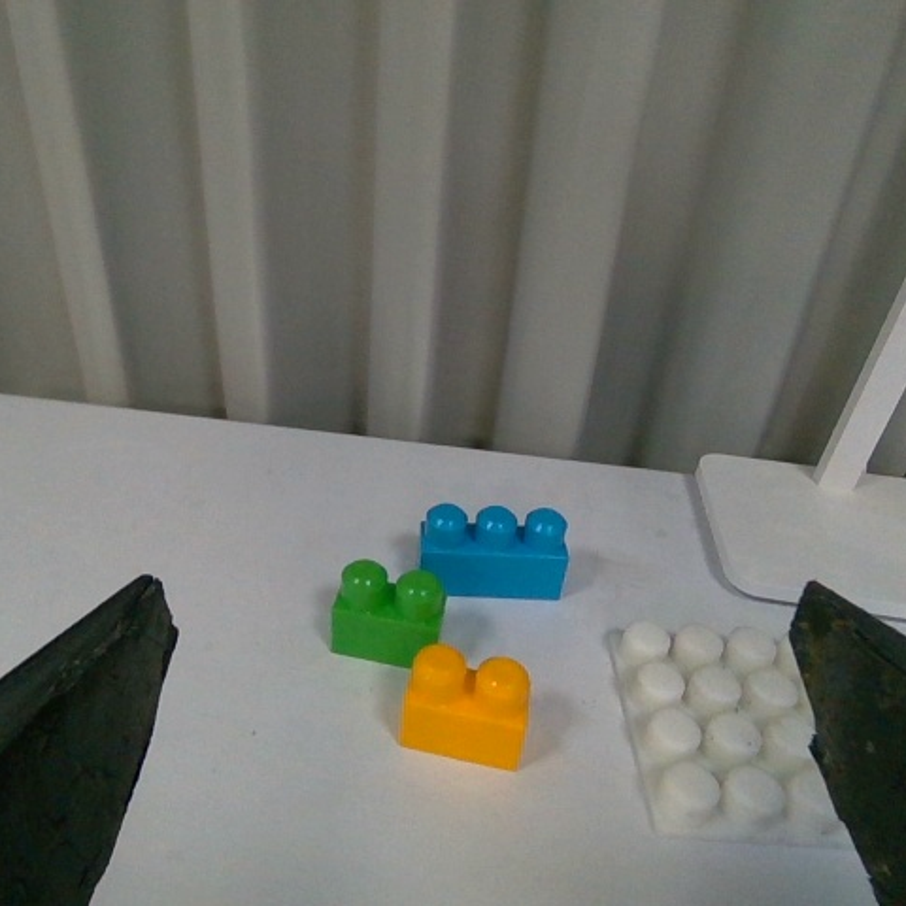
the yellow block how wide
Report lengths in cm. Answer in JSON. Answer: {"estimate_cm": 6.2}
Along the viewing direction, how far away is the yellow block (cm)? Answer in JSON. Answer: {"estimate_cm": 38.7}
